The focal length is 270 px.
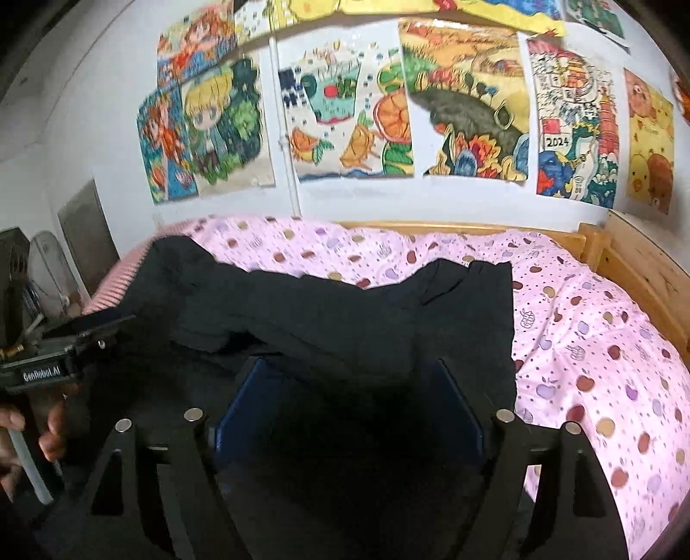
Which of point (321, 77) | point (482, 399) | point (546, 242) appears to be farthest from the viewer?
point (321, 77)

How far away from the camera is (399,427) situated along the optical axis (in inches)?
6.59

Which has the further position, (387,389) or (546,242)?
(546,242)

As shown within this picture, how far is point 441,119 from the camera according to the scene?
0.422 m

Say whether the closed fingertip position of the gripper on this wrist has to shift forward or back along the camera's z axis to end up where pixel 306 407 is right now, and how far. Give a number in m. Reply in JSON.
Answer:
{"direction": "forward", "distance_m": 0.048}

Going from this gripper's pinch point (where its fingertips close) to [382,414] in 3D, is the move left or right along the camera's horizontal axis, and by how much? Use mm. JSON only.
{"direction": "right", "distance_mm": 25}

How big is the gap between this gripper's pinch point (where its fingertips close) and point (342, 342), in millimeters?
75

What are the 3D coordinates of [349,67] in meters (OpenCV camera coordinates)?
(0.004, -0.451, 0.397)

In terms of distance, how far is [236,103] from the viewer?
47.6 centimetres

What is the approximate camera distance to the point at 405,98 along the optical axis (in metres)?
0.416

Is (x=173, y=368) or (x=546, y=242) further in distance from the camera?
(x=546, y=242)

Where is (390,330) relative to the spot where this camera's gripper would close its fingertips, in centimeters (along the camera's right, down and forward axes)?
(3.7, -0.2, 9.8)

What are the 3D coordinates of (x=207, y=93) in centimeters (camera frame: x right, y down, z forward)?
(-35.4, -49.9, 46.2)

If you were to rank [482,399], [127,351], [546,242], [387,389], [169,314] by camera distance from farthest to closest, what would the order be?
[546,242], [169,314], [127,351], [387,389], [482,399]

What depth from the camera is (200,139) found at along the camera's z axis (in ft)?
1.767

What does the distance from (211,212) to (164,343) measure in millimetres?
544

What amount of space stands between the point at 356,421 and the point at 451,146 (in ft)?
1.701

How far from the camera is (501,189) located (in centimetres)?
46.9

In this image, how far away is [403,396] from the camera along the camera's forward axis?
0.186 m

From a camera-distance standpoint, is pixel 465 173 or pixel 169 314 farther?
pixel 465 173

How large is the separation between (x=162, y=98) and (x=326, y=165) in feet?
1.871

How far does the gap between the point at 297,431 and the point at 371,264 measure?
25.4 cm

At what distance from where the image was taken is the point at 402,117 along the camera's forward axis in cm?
44.1

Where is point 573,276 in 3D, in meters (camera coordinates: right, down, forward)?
(0.316, -0.019, 0.269)

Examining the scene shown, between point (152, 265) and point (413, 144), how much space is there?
51.5cm

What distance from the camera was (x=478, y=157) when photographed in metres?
0.448

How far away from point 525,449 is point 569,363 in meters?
0.208
